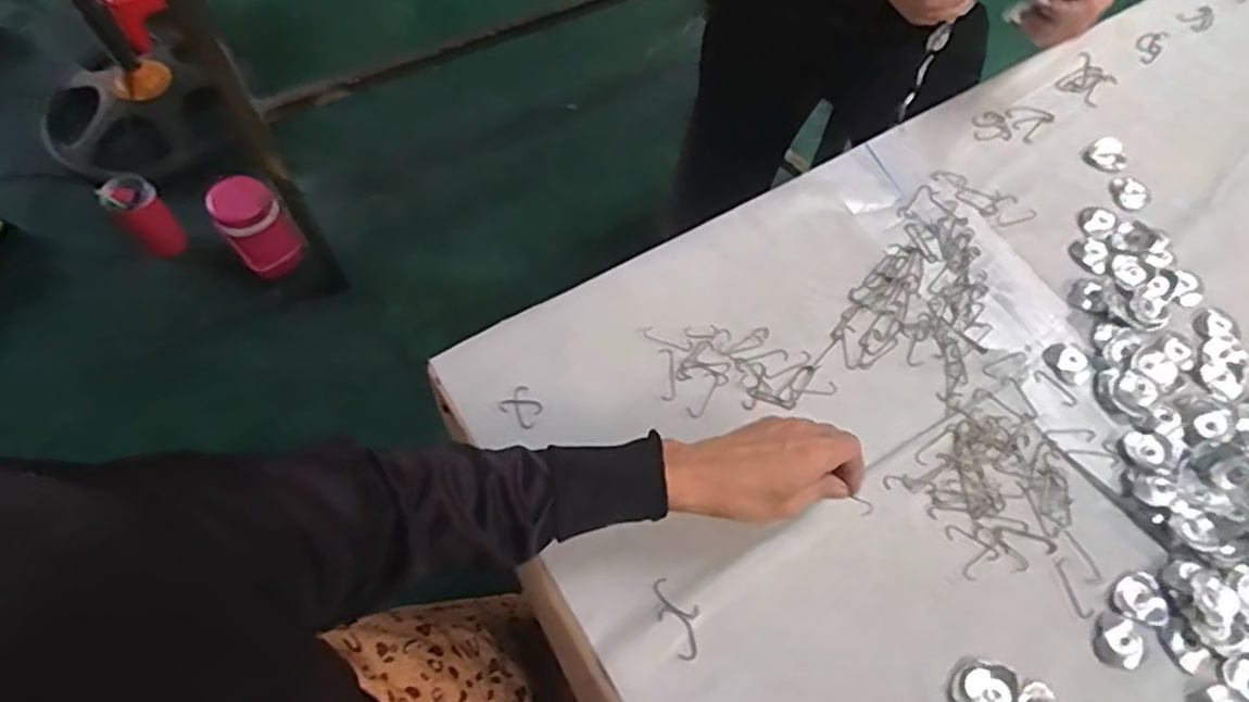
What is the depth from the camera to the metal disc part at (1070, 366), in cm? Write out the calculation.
Opposite edges: (1053, 344), (1085, 382)
Actual span across the view ≈ 4.2 cm
Span in pixels = √((1085 − 1053)² + (382 − 344)²) = 50 px
Focal length ≈ 710 px
Depth = focal length × actual span / span in pixels = 710 × 4.2 / 50 = 59.6 cm
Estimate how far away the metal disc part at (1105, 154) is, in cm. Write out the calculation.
Opposite edges: (1083, 157), (1126, 157)
Actual span across the view ≈ 4.2 cm
Span in pixels = 1126 − 1083 = 43 px
Depth = focal length × actual span / span in pixels = 710 × 4.2 / 43 = 69.3 cm
